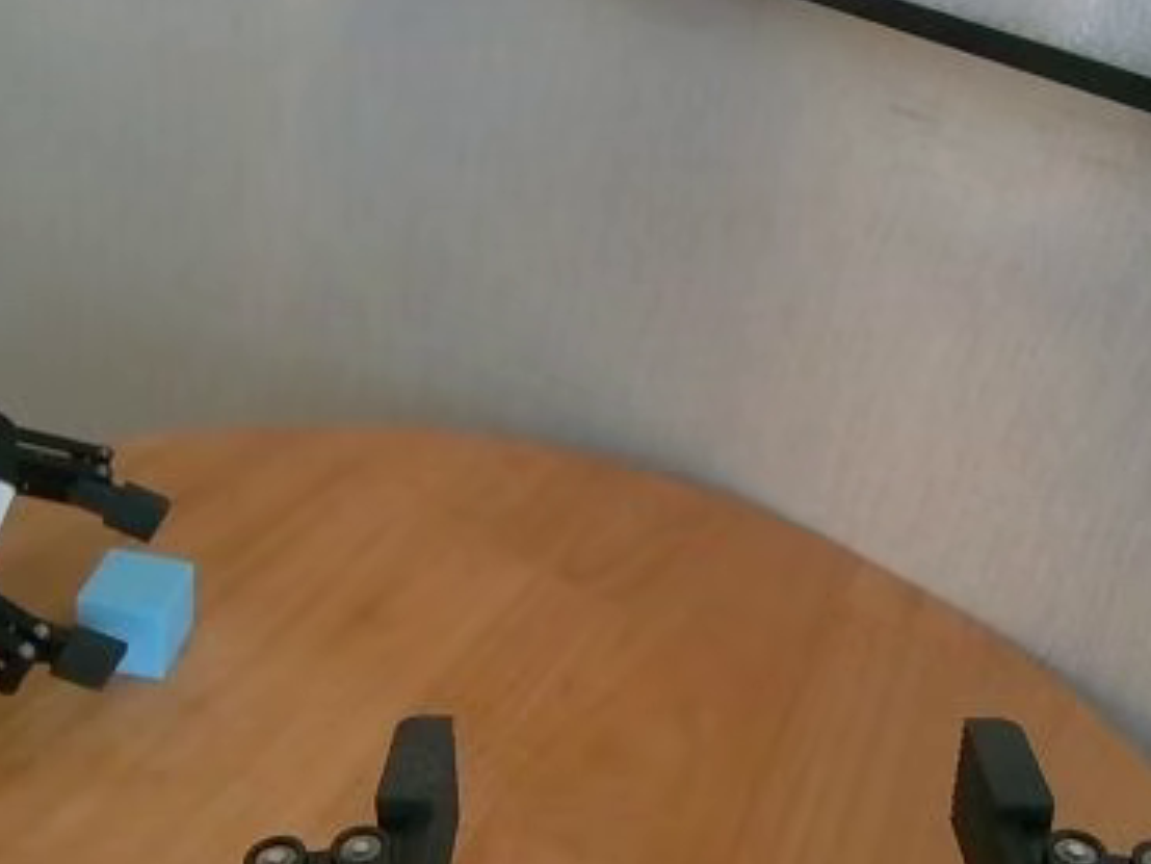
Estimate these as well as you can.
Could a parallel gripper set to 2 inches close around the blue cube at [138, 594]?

Yes.

